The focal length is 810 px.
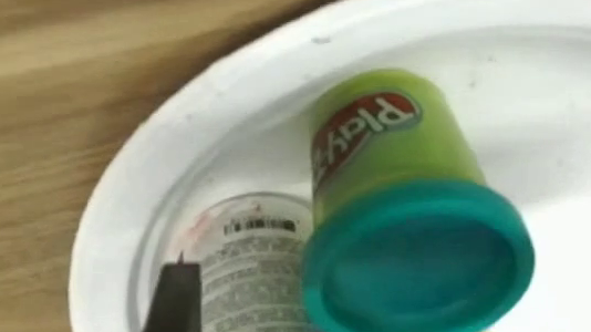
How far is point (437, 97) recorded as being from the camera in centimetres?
20.3

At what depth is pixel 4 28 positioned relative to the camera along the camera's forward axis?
195mm

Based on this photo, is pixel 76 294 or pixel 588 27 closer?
pixel 588 27

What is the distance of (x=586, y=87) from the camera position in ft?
0.708

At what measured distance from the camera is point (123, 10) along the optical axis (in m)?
0.195

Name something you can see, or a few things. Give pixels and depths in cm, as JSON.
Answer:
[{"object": "teal lid", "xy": [418, 263], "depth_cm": 17.8}]

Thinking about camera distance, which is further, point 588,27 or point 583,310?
point 583,310

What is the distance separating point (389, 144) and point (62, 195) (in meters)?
0.100

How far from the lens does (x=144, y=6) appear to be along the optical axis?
0.194 meters

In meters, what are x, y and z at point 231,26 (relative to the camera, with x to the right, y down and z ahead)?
(-0.016, -0.034, 0.200)

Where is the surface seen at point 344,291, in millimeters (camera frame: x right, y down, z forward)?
(11, 28, 179)

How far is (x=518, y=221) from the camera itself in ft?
0.556

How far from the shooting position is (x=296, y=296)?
202mm

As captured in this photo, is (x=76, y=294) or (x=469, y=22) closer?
(x=469, y=22)

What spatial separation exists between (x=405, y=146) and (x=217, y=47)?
0.185 feet

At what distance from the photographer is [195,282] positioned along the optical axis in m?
0.144

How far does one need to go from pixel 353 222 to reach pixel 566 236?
113mm

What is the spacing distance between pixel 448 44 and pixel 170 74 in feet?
0.228
